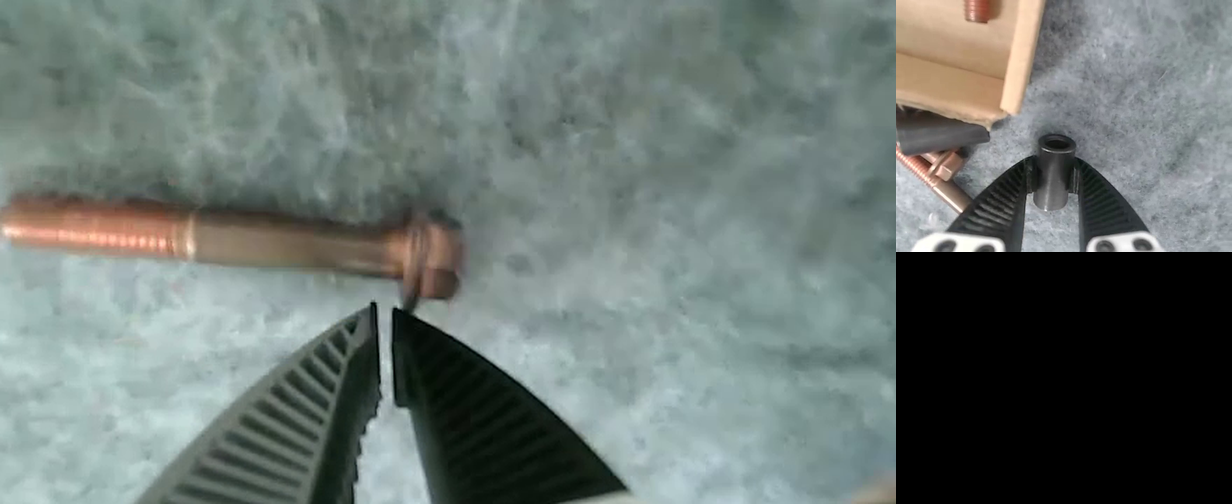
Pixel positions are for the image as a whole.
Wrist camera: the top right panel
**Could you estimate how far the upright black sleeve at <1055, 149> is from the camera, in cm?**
Looking through the camera, the upright black sleeve at <1055, 149> is about 10.6 centimetres away.

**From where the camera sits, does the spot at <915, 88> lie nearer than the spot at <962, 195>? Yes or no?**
yes

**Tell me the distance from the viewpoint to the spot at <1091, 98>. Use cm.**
As far as I can tell, the spot at <1091, 98> is 11.4 centimetres from the camera.

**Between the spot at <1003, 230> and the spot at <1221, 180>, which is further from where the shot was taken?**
Between the spot at <1221, 180> and the spot at <1003, 230>, the greater distance from the camera belongs to the spot at <1221, 180>.

